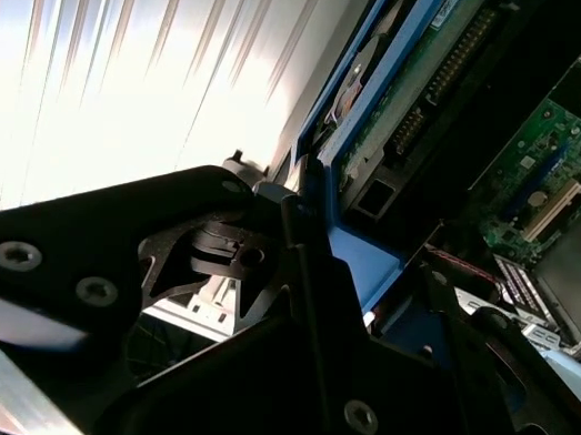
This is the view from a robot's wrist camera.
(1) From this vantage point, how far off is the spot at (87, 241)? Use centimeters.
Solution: Depth: 7.8 cm.
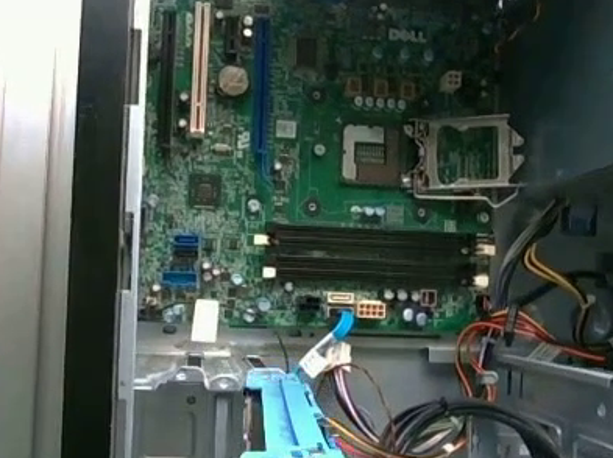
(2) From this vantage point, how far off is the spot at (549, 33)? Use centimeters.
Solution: Depth: 39.4 cm.
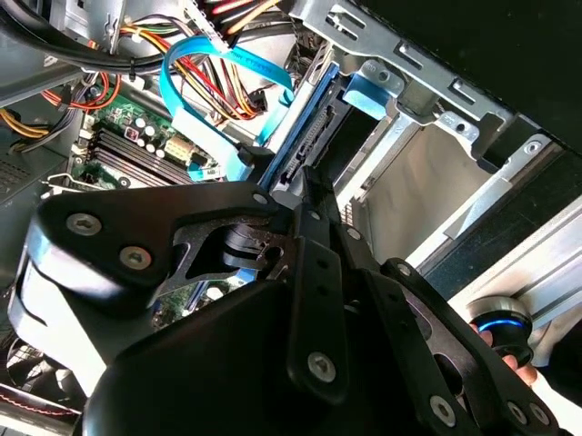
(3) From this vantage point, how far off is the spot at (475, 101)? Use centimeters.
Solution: Depth: 12.0 cm.
